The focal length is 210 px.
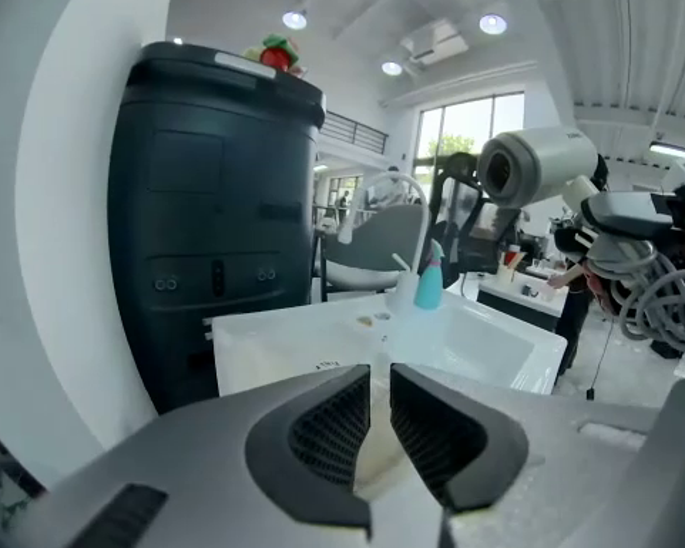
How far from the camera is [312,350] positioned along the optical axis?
1.264 feet

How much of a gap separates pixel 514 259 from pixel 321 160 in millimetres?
6066

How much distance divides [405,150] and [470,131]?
6.726ft

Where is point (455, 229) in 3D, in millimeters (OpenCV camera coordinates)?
(713, -279, 1228)

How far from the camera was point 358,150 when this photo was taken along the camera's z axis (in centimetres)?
587.6

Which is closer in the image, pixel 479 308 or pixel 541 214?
pixel 479 308

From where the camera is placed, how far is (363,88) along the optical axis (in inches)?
194.10

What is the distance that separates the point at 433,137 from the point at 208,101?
268.73 inches

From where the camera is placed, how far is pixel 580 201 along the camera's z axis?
11.4cm

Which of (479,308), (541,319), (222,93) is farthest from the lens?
(541,319)

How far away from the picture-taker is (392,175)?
0.44 m

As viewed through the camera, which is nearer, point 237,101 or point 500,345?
point 237,101

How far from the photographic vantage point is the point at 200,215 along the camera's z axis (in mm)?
428

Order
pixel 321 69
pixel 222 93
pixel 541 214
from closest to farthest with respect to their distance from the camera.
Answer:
pixel 222 93, pixel 541 214, pixel 321 69

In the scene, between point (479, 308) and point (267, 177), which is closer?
point (267, 177)

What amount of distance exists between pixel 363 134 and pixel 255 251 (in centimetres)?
671.9

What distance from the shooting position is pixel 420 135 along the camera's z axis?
561.7 cm

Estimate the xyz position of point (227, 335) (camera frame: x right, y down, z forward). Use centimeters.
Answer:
(-21.0, 11.1, 37.7)

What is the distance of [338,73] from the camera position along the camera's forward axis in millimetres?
4408

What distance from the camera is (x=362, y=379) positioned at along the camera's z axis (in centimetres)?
9.8

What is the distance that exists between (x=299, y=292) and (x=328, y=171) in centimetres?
625.6

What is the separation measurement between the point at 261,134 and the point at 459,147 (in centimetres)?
622.8

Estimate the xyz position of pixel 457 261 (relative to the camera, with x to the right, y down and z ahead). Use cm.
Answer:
(75.2, -7.6, 127.6)
